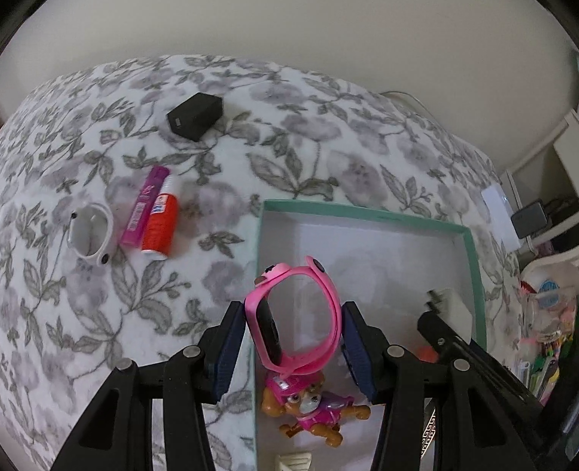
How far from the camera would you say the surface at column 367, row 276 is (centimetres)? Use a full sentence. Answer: Measured from the camera, the surface at column 367, row 276 is 20.0cm away.
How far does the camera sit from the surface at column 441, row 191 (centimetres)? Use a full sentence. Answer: The range from the camera to the surface at column 441, row 191 is 27.2cm.
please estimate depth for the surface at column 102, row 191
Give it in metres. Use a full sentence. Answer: Along the camera's viewing axis, the surface at column 102, row 191 is 0.187m out.
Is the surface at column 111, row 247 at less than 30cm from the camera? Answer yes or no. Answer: yes
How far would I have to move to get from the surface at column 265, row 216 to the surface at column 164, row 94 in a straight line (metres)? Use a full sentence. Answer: Measured point to point, the surface at column 265, row 216 and the surface at column 164, row 94 are 0.254m apart.
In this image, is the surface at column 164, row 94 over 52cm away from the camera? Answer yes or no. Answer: no
